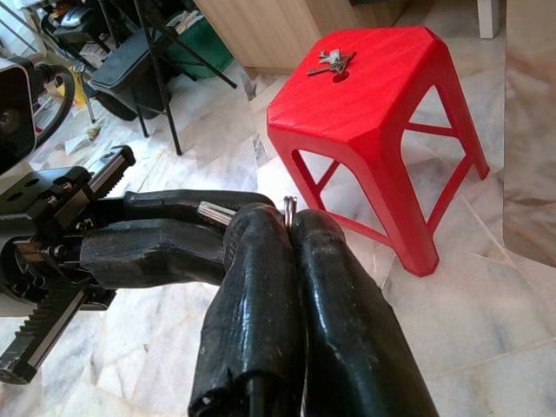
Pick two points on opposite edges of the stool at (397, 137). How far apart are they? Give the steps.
Physical size: about 44.6 cm
Opposite edges: (295, 71), (462, 179)
Apparent size = sqrt((462 - 295)^2 + (179 - 71)^2) = 199 px
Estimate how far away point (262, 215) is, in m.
0.09
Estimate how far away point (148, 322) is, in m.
1.15
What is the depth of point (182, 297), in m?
1.13
